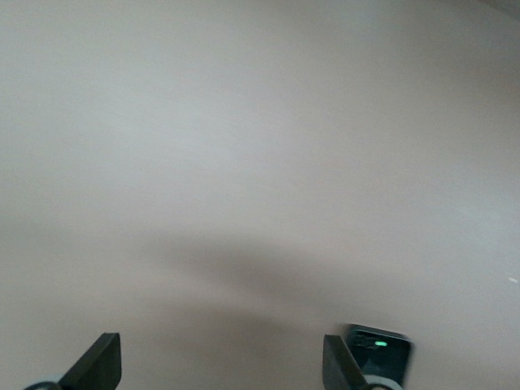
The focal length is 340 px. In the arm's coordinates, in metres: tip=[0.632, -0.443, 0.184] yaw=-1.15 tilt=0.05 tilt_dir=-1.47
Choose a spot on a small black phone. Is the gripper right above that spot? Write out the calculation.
Small black phone: at (380, 351)
Where the gripper would land: (226, 252)
Gap right in the picture: about 0.156 m
Gap up in the picture: about -0.104 m
Picture right, in the arm's axes = (cos(yaw), sin(yaw)) = (cos(-1.15), sin(-1.15)) = (0.408, -0.913)
Picture up, in the arm's axes = (-sin(yaw), cos(yaw)) = (0.913, 0.408)
Move = gap right * picture right + gap up * picture up = 0.156 * (0.408, -0.913) + (-0.104) * (0.913, 0.408) = (-0.031, -0.185) m
New position = tip + move = (0.632, -0.443) + (-0.031, -0.185) = (0.601, -0.628) m
Length of the move = sqrt((-0.031)^2 + (-0.185)^2) = 0.188 m
Lined up (within 0.02 m)? 0.188 >= 0.02, so no
